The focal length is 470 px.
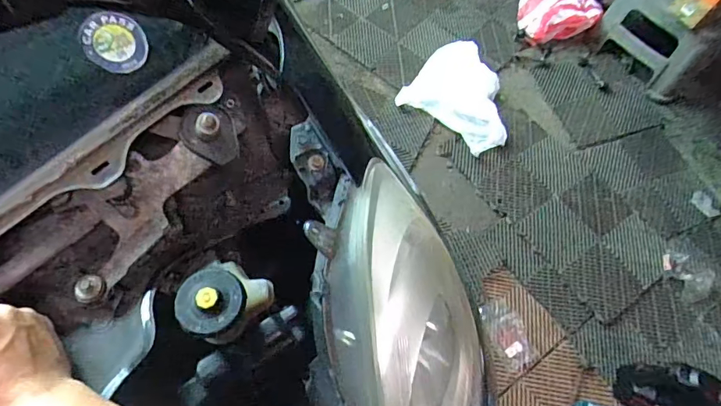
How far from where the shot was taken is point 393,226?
1.664 ft

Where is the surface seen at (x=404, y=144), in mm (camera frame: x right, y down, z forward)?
(166, -221, 1755)

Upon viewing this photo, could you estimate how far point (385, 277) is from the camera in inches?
19.56

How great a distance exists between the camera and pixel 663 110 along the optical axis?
1892 millimetres

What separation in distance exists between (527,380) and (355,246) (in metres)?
1.112

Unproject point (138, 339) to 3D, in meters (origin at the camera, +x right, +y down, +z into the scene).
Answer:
(-0.220, 0.135, 0.463)

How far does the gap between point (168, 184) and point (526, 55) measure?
1.802 metres

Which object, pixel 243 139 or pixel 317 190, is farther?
pixel 243 139

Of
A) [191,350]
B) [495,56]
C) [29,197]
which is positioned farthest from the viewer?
[495,56]

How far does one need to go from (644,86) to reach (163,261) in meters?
2.001

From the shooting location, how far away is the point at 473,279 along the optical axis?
4.954 feet

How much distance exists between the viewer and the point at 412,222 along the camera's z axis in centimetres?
51.4

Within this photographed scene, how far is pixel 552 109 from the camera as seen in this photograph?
1.858 meters

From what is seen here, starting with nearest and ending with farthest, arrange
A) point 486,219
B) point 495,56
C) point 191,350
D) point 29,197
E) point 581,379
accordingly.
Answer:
point 29,197 → point 191,350 → point 581,379 → point 486,219 → point 495,56

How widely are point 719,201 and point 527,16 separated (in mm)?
1034

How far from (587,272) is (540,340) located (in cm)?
29.2

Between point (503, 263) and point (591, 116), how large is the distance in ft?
2.455

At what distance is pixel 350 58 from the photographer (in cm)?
193.0

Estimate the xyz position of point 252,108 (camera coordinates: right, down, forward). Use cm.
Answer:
(-13.9, -12.2, 60.2)

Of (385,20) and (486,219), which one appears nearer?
(486,219)

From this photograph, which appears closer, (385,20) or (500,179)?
(500,179)

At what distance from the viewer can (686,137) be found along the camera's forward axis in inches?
71.69

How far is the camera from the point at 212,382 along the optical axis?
497 millimetres
